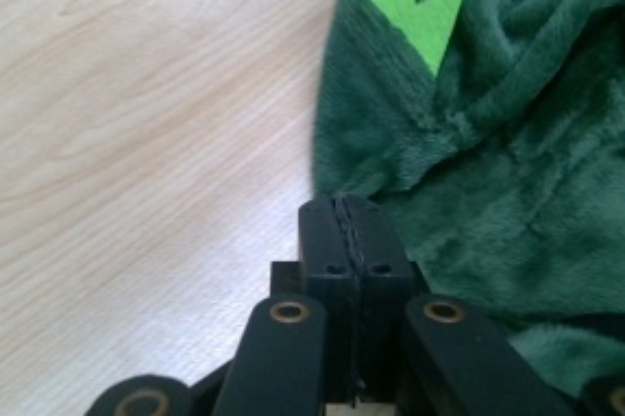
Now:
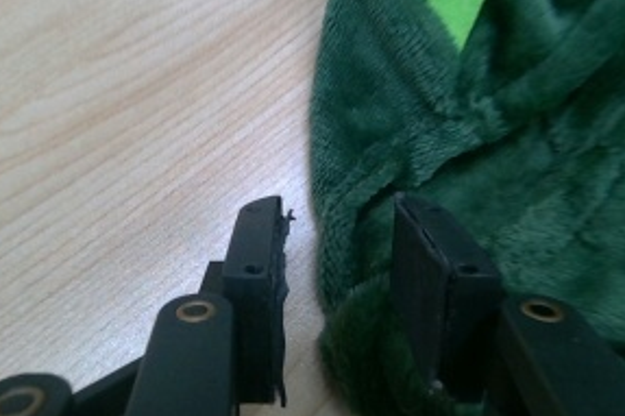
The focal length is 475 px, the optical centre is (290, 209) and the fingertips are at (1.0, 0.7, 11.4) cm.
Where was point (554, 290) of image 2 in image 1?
[506, 274]
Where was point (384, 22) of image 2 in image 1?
[372, 57]
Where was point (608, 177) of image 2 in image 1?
[553, 178]
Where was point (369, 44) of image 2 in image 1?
[361, 76]
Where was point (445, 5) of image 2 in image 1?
[420, 40]
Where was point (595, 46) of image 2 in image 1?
[542, 65]
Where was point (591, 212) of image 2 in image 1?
[539, 207]
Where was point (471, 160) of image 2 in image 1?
[443, 172]
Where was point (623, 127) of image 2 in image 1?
[567, 137]
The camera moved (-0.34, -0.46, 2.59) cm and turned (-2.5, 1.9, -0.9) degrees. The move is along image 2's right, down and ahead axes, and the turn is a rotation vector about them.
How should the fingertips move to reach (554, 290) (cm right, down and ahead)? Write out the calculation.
Match in image 1: (506, 274)
Lens distortion: small
With the camera's turn undone = (506, 274) rotated by (2.5, -1.9, 0.9) degrees = (485, 255)
Disparity in x = 485 − 554 = -69 px
Pixels from centre = 485 − 290 = 195 px
Depth = (focal length × move right − pixels from centre × move ahead) / disparity = (475 × (-0.34) − 195 × 2.59) / (-69) = (-161.5 − 505.05) / (-69) = -666.55 / (-69) = 9.7 cm
Right of the camera = (x − centre x) × depth / focal length = (554 − 290) × 9.7 / 475 = 5.4 cm
Down from the camera = (y − centre y) × depth / focal length = (290 − 209) × 9.7 / 475 = 1.7 cm
From the fingertips = (right, down, depth) − fingertips = (5.4, 1.7, 9.7) − (1.0, 0.7, 11.4) = (4.4, 1.0, -1.7) cm
Between the fingers? maybe
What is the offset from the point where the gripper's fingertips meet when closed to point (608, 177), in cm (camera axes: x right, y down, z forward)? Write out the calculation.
Match in image 1: (553, 178)
Lens distortion: small
With the camera's turn undone = (553, 178) rotated by (2.5, -1.9, 0.9) degrees = (534, 162)
Disparity in x = 534 − 608 = -74 px
Pixels from centre = 534 − 290 = 244 px
Depth = (focal length × move right − pixels from centre × move ahead) / disparity = (475 × (-0.34) − 244 × 2.59) / (-74) = (-161.5 − 631.96) / (-74) = -793.46 / (-74) = 10.7 cm
Right of the camera = (x − centre x) × depth / focal length = (608 − 290) × 10.7 / 475 = 7.2 cm
Down from the camera = (y − centre y) × depth / focal length = (177 − 209) × 10.7 / 475 = -0.7 cm
From the fingertips = (right, down, depth) − fingertips = (7.2, -0.7, 10.7) − (1.0, 0.7, 11.4) = (6.2, -1.4, -0.7) cm
Between the fingers? no
